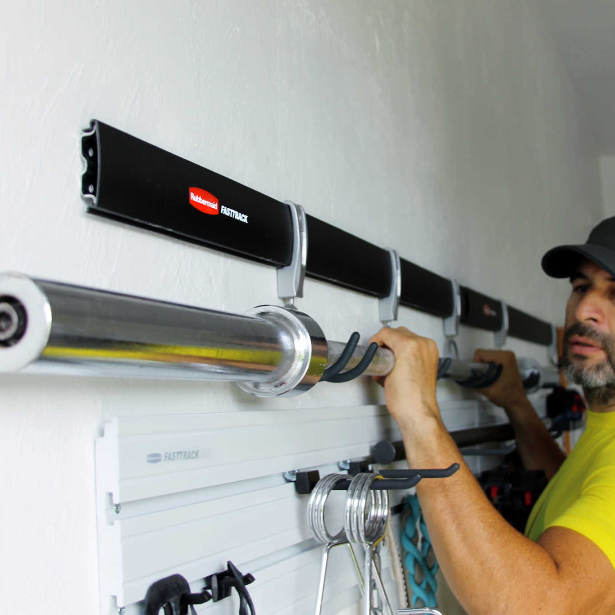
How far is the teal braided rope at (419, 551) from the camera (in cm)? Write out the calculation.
Endpoints: (410, 495), (428, 607)
Real size: about 16.8 cm
Apparent size = sqrt((428 - 410)^2 + (607 - 495)^2) = 113 px
Focal length: about 760 px
Depth = focal length * real size / apparent size = 760 * 16.8 / 113 = 113.0 cm
